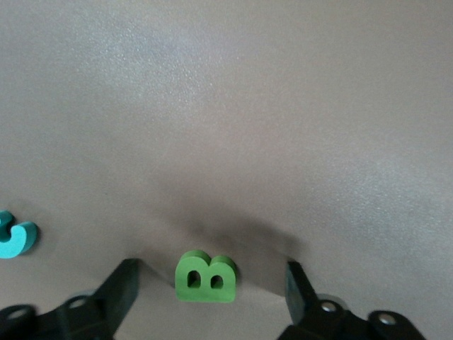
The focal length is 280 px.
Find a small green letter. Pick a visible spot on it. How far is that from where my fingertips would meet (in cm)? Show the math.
Where the fingertips would meet: pixel (211, 276), depth ≈ 16.4 cm
Small green letter: pixel (203, 279), depth ≈ 13.9 cm
Ahead = object depth - fingertip depth = 13.9 - 16.4 = -2.5 cm
Right of the fingertips ≈ -0.3 cm
Down from the fingertips ≈ -0.8 cm
Total distance = √(ahead² + right² + down²) = √((-2.5)² + (-0.3)² + (-0.8)²) = 2.6 cm
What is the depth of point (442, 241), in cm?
14.2
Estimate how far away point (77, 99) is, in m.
0.14
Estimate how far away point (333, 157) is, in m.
0.14
